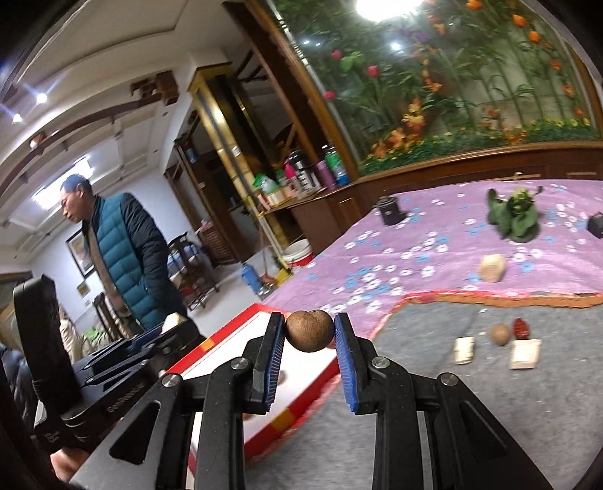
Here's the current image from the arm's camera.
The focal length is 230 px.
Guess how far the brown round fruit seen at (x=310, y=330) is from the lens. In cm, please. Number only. 10.8
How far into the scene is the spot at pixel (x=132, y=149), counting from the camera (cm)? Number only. 298.6
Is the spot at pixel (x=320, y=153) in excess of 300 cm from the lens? No
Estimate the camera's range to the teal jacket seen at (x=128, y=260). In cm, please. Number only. 71.4
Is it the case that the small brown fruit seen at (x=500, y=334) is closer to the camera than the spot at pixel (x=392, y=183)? Yes
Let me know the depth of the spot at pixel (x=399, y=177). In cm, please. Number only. 131.1
